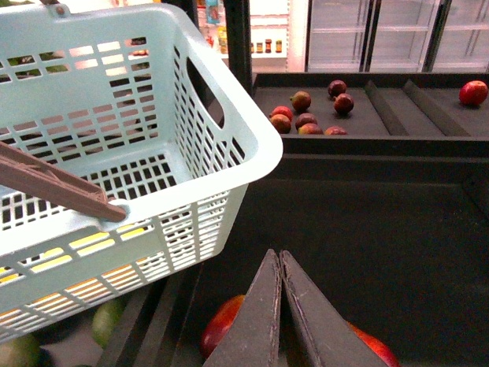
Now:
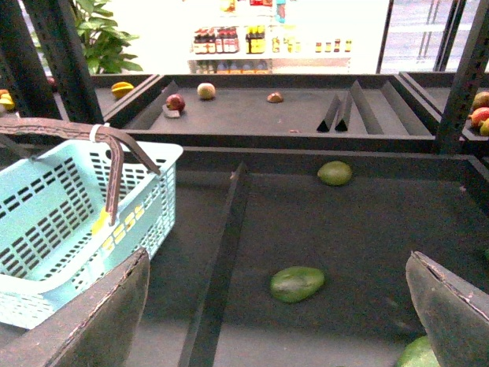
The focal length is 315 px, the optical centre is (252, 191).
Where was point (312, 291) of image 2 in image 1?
hidden
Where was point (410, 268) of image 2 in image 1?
on the gripper
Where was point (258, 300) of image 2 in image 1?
hidden
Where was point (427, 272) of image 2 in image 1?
on the gripper
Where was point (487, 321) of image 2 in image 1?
on the gripper
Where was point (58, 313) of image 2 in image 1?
on the gripper
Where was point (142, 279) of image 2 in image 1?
on the gripper
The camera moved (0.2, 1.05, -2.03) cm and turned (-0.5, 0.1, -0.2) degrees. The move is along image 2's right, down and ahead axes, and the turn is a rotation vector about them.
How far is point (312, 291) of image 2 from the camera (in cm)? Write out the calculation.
Same point in image 1: hidden, so can't triangulate
Depth by eye ~ 54.4 cm
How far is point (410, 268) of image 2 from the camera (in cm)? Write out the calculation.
Same point in image 1: it moves with the camera, so can't triangulate
Depth by eye ~ 9.8 cm
